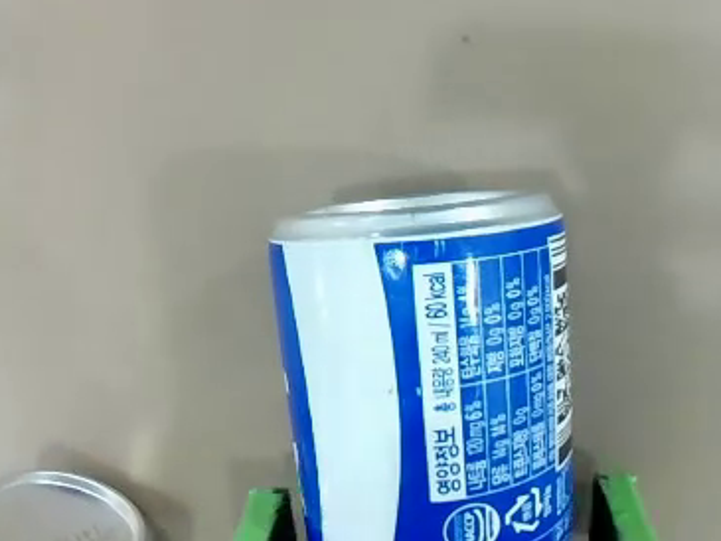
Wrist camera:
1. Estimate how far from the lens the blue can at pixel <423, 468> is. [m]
0.10 m.
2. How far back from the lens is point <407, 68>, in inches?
5 in.
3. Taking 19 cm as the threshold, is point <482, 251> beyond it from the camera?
Nope.
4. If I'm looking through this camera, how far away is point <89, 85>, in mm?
158 mm.
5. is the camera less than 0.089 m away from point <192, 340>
Nope.
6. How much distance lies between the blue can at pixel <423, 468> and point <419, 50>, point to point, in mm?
82 mm.
